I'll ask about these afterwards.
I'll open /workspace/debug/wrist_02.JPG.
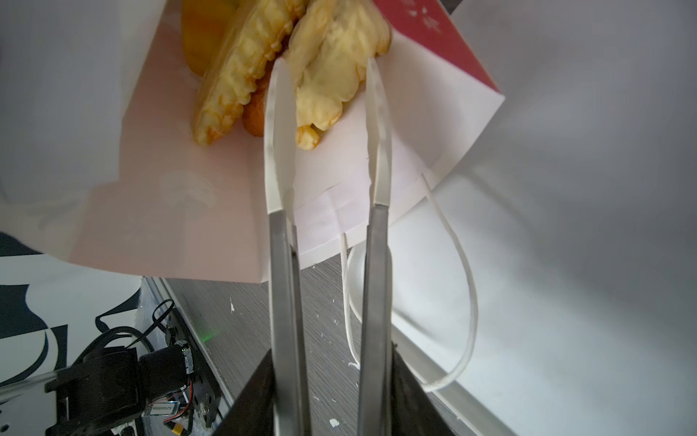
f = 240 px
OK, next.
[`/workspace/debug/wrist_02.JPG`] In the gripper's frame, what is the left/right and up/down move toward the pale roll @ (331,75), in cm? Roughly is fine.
0 cm to the right, then 9 cm up

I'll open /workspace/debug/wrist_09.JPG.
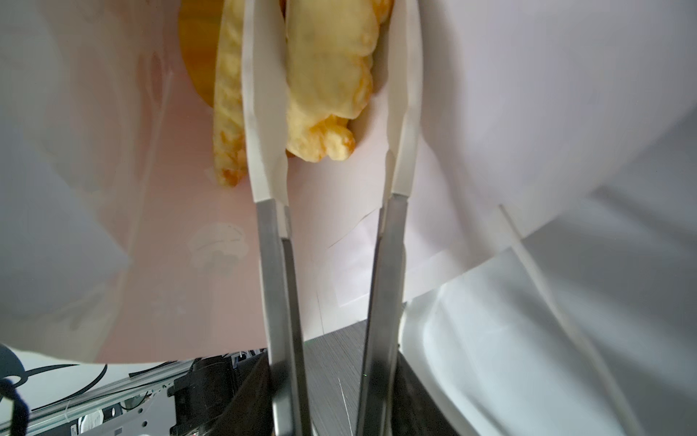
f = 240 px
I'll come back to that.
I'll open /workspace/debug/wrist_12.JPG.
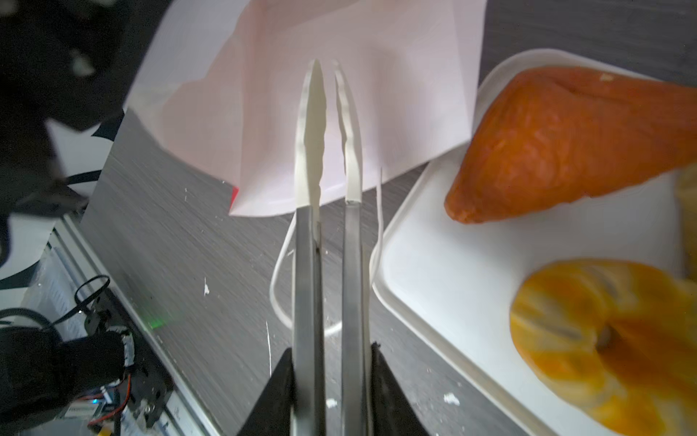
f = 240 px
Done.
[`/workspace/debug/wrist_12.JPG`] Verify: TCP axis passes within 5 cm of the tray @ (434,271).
Nope

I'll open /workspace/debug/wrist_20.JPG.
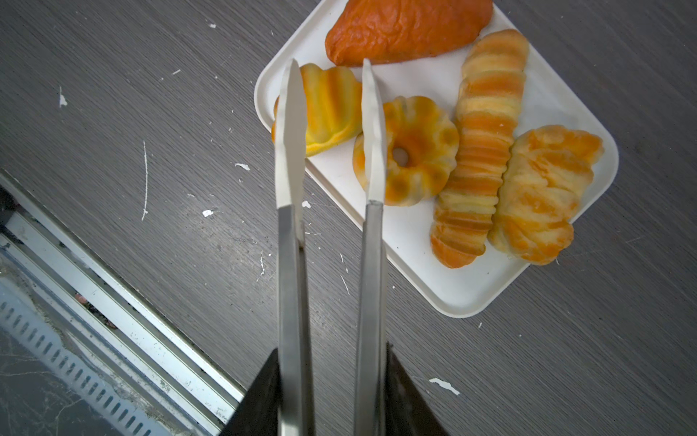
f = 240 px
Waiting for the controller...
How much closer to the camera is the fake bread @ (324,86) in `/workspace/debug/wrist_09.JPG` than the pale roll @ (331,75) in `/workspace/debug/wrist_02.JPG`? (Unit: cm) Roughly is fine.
4 cm

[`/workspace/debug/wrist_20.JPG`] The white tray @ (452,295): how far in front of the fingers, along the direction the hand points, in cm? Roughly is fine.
About 13 cm

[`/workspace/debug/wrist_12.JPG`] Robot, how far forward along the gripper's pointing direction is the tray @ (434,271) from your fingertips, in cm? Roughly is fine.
About 10 cm

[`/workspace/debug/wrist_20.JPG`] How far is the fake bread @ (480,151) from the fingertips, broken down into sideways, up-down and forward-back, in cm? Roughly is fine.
13 cm to the right, then 4 cm up, then 15 cm forward

